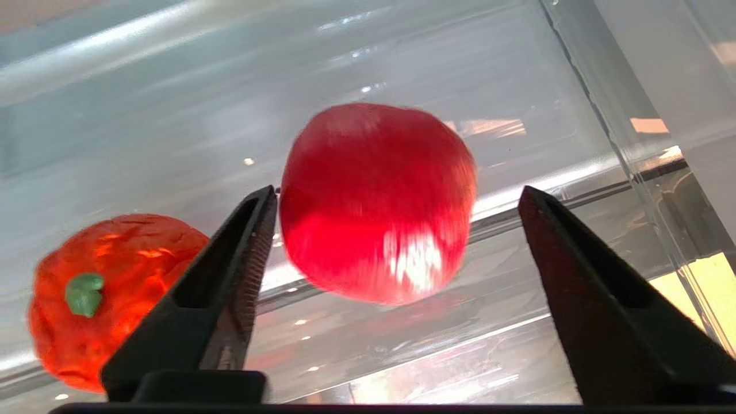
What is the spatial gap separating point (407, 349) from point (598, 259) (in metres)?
0.174

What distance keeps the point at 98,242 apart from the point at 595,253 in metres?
0.171

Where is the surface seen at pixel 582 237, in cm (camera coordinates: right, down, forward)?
(5.6, 0.8, 9.5)

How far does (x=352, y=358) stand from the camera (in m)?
0.241

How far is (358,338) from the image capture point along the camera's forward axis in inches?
9.54

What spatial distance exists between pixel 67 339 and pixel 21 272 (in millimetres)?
106

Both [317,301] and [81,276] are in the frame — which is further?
[317,301]

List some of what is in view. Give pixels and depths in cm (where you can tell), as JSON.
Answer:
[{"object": "green stem", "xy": [84, 293], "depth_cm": 13.4}, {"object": "apple", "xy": [376, 201]}]

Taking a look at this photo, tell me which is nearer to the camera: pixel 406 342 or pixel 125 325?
pixel 125 325

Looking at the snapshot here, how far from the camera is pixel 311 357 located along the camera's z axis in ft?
0.795

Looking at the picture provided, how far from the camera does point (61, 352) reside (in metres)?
0.139

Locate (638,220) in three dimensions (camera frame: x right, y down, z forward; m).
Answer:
(0.173, 0.008, 0.233)

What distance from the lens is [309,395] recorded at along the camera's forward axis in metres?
0.237

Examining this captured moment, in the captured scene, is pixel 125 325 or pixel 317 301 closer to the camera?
pixel 125 325

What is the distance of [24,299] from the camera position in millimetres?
210

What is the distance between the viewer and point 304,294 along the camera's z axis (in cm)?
25.1

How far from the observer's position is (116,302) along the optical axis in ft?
0.451

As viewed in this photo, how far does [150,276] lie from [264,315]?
0.119 m
